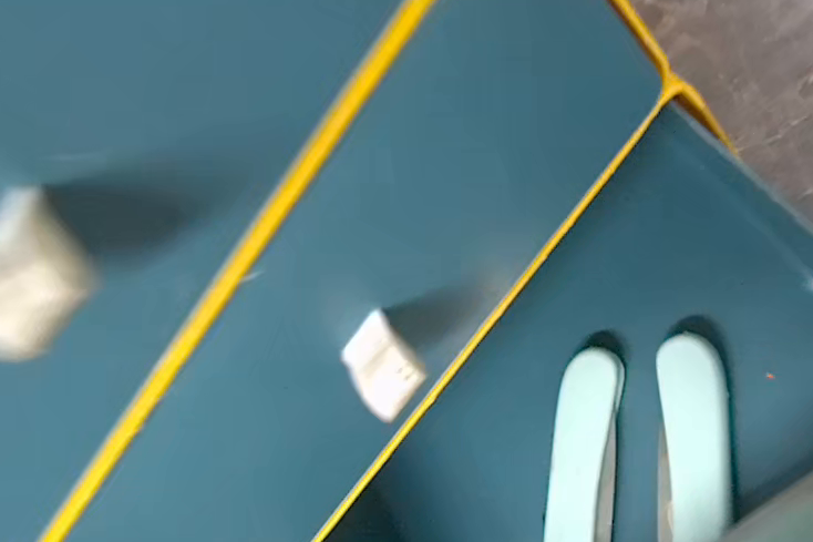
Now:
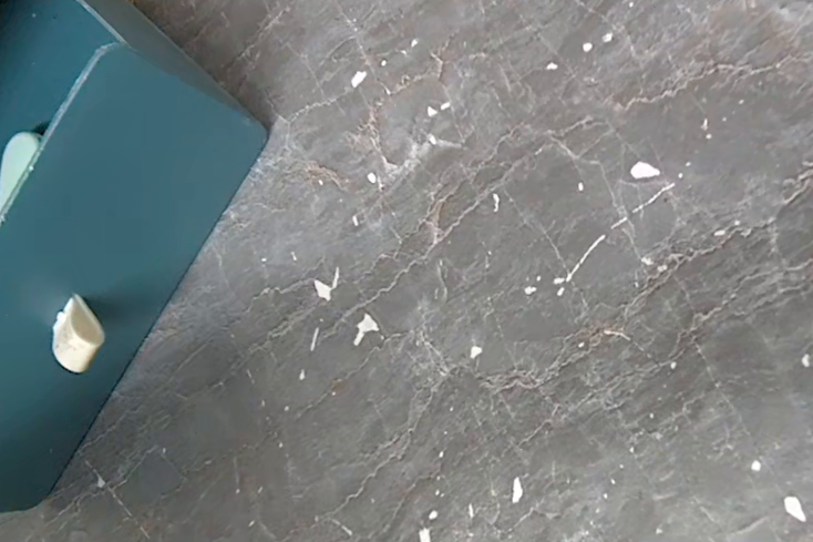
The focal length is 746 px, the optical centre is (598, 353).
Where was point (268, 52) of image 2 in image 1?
out of view
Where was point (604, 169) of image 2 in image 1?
out of view
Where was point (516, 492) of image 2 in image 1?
out of view
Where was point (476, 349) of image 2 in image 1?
out of view
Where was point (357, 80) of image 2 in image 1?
out of view
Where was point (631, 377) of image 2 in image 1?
out of view
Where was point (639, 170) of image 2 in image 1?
out of view
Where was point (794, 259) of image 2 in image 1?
out of view
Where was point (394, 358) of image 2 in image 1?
out of view
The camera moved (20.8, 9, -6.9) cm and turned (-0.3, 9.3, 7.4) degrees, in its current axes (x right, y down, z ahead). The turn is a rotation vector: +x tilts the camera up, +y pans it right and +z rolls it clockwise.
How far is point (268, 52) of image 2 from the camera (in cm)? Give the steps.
In image 1: out of view, so can't triangulate
Estimated depth ≈ 30.0 cm
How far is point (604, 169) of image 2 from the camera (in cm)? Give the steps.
In image 1: out of view, so can't triangulate
Estimated depth ≈ 24.0 cm
